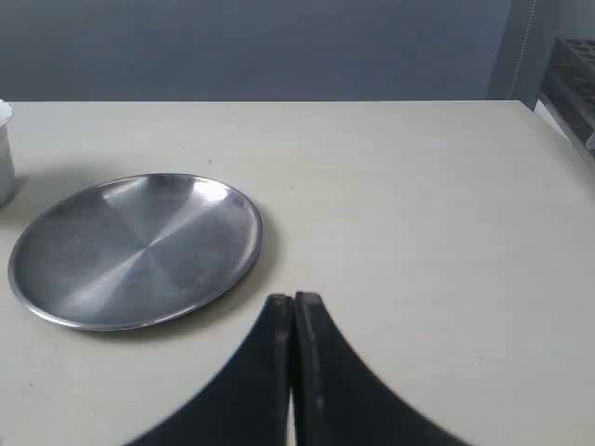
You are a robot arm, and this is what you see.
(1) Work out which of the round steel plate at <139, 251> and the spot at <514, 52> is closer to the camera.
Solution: Closer: the round steel plate at <139, 251>
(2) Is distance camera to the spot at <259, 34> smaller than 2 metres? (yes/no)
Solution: yes
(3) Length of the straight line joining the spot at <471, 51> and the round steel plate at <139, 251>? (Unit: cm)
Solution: I'd say 80.9 centimetres.
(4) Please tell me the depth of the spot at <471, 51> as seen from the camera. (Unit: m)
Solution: Somewhere near 0.935 metres.
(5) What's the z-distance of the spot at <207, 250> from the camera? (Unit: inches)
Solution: The camera is 15.5 inches from the spot at <207, 250>.
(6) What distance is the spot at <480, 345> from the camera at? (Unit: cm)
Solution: I'd estimate 32.3 centimetres.
